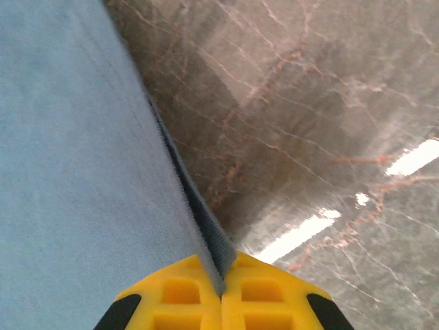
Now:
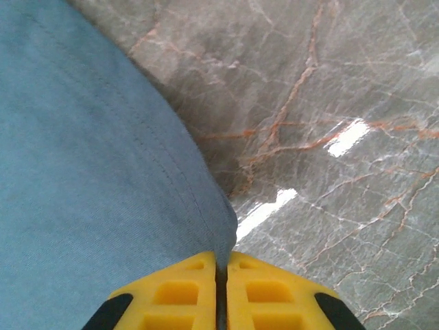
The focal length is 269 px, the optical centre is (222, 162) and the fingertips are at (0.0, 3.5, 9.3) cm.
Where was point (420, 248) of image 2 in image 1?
out of view
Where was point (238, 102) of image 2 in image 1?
[378, 126]
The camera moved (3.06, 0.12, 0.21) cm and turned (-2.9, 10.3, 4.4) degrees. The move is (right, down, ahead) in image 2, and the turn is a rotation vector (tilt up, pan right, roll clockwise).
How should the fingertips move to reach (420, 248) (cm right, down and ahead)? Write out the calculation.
Match in image 1: out of view, so can't triangulate
Depth: about 11.7 cm
Right of the camera = (x - centre x) * depth / focal length = (420 - 222) * 11.7 / 269 = 8.6 cm
Down from the camera = (y - centre y) * depth / focal length = (248 - 162) * 11.7 / 269 = 3.7 cm
From the fingertips = (right, down, depth) - fingertips = (8.6, 3.7, 11.7) - (0.0, 3.5, 9.3) = (8.6, 0.2, 2.4) cm
Would the fingertips close on that exact spot? no
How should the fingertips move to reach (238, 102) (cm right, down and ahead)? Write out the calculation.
Match in image 1: (378, 126)
Lens distortion: small
Without the rotation = (378, 126) rotated by (2.9, -10.3, -4.4) degrees = (317, 106)
Parallax in x = 317 - 238 = 79 px
Pixels from centre = 317 - 222 = 95 px
Depth = (focal length * move right - pixels from centre * move ahead) / parallax = (269 * 3.06 - 95 * 0.21) / 79 = (823.14 - 19.95) / 79 = 803.19 / 79 = 10.2 cm
Right of the camera = (x - centre x) * depth / focal length = (238 - 222) * 10.2 / 269 = 0.6 cm
Down from the camera = (y - centre y) * depth / focal length = (102 - 162) * 10.2 / 269 = -2.3 cm
From the fingertips = (right, down, depth) - fingertips = (0.6, -2.3, 10.2) - (0.0, 3.5, 9.3) = (0.6, -5.8, 0.9) cm
Would the fingertips close on that exact spot? no
